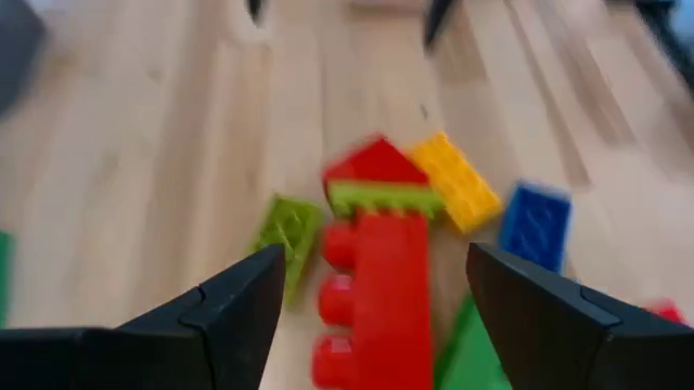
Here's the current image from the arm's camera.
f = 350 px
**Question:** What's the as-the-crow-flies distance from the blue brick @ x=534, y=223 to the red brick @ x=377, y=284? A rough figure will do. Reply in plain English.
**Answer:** ~98 mm

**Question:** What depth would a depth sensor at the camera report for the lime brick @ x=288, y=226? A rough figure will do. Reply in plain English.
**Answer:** About 213 mm.

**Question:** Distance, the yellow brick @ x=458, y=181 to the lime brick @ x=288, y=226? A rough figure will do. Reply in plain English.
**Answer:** The distance is about 107 mm.

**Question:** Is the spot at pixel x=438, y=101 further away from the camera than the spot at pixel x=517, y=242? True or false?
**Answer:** true

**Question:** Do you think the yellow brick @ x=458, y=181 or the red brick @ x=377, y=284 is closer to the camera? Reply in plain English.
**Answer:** The red brick is nearer the lens.

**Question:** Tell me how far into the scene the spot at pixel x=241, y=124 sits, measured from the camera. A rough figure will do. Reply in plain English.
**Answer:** Roughly 273 mm from the viewpoint.

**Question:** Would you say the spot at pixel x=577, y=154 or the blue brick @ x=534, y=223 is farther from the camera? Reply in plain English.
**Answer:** The spot at pixel x=577, y=154 is more distant.

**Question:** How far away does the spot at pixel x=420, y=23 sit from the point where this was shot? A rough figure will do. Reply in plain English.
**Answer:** Approximately 310 mm.

